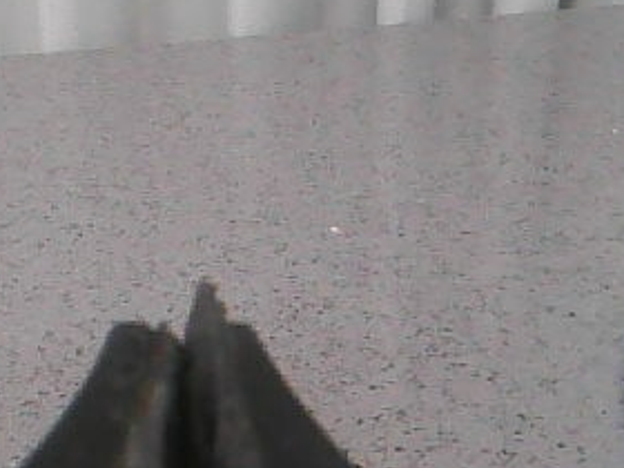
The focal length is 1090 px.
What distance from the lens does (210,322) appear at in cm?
11.3

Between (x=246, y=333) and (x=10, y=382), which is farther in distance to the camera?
(x=10, y=382)

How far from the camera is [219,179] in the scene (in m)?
0.572

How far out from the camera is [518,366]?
0.437 m

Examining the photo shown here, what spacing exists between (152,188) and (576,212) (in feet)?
0.687

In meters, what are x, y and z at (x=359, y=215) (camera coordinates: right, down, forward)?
(0.023, -0.009, 0.539)

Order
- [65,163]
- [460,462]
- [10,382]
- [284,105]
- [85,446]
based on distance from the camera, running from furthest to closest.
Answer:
[284,105], [65,163], [10,382], [460,462], [85,446]

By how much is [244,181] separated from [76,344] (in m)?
0.158

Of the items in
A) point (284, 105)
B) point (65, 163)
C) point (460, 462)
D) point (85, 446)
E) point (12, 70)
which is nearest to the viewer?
point (85, 446)

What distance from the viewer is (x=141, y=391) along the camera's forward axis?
98mm

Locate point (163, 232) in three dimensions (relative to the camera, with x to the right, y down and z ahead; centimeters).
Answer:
(-7.1, 0.0, 52.3)

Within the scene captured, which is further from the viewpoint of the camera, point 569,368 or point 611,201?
point 611,201

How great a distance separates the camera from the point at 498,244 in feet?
1.697

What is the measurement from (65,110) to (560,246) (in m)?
0.307

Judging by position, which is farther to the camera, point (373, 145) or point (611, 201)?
point (373, 145)

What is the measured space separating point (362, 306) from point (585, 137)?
0.214m

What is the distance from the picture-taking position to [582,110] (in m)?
0.650

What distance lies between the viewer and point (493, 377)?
430 mm

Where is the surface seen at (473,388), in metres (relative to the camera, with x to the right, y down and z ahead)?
(0.059, 0.057, 0.424)

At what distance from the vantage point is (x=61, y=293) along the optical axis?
47.6 cm

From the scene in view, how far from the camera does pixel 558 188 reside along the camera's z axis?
0.567m

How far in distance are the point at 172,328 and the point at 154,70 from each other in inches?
12.21

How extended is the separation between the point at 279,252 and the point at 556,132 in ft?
0.660
